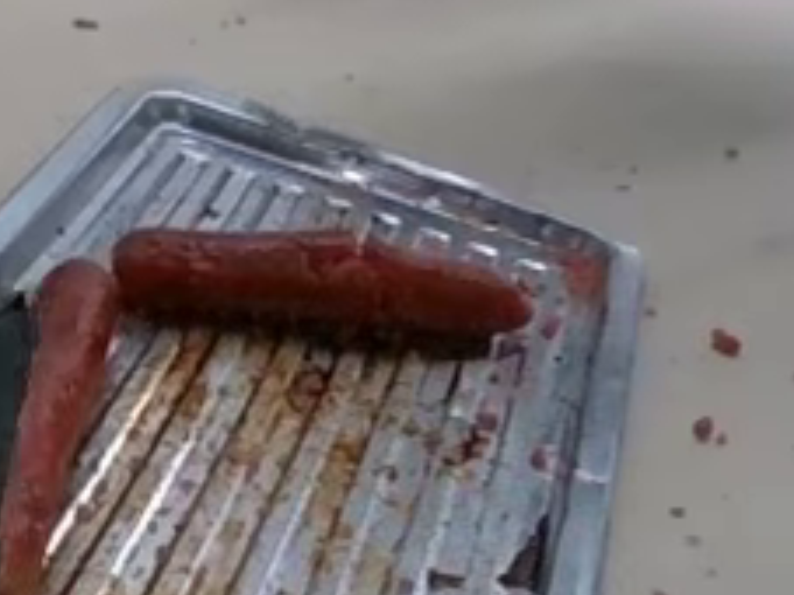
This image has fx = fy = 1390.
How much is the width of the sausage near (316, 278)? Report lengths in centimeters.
2.1
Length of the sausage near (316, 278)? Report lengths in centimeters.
9.0
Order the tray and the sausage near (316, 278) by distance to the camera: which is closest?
tray
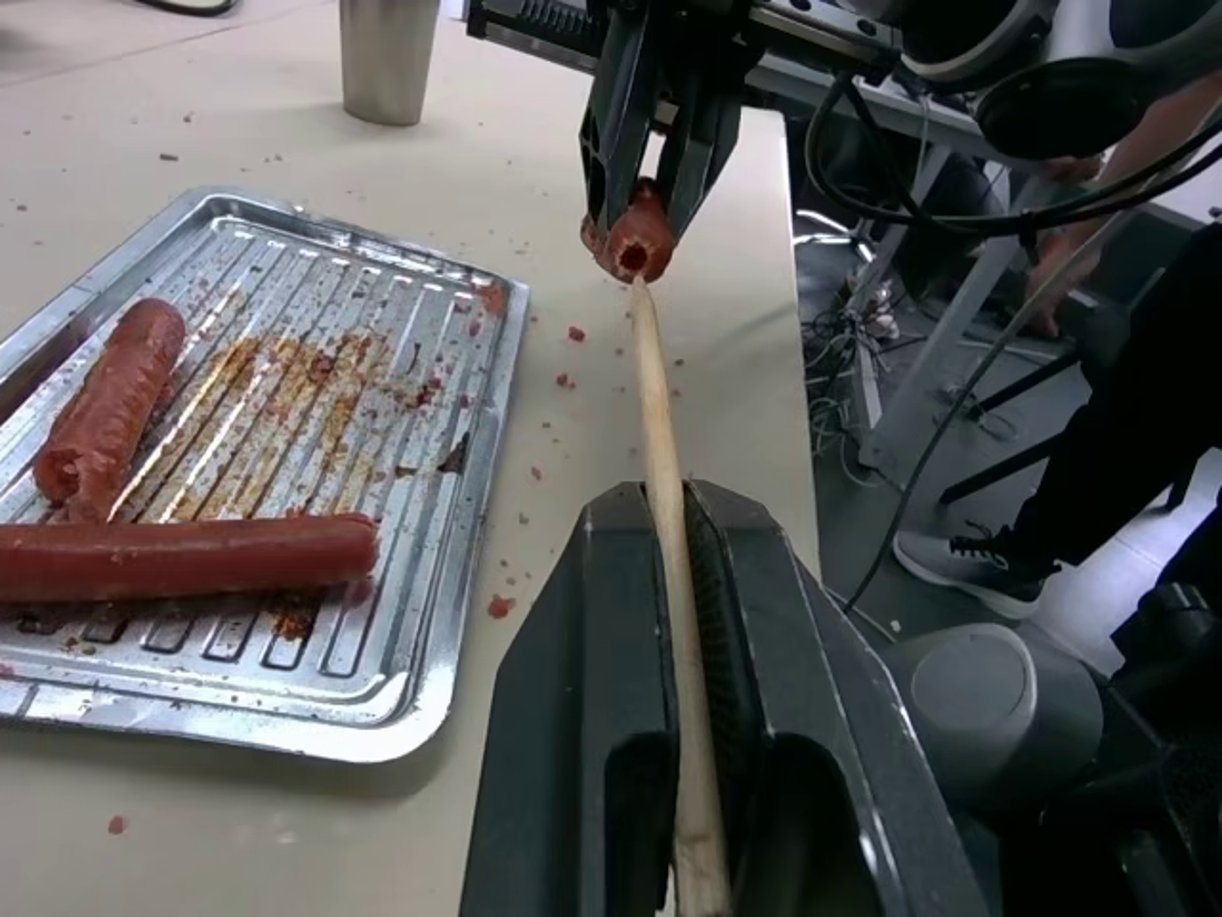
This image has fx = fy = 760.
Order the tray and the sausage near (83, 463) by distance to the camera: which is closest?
sausage
